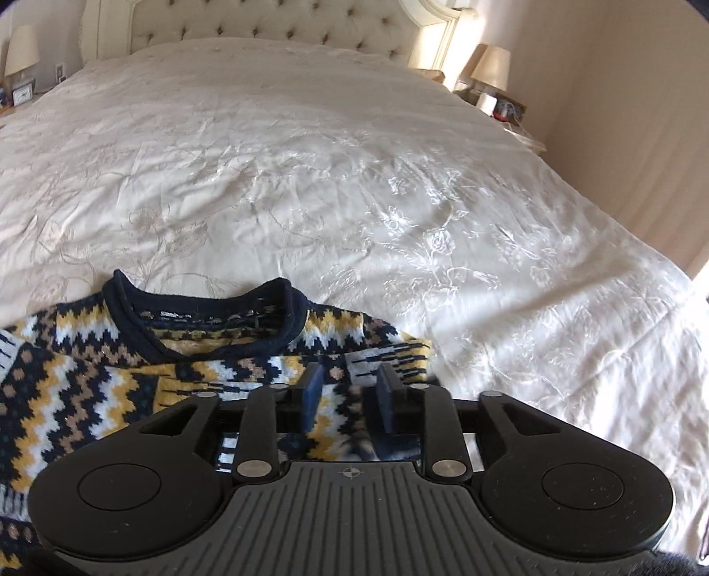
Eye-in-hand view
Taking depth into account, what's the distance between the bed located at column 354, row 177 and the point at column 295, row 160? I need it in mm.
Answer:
105 mm
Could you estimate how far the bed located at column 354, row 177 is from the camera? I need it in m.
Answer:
0.515 m
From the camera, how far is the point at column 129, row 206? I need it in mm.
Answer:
350 mm
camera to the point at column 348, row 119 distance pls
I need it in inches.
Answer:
28.1 in
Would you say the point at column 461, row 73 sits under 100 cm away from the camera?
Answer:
no
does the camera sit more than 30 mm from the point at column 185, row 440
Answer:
yes
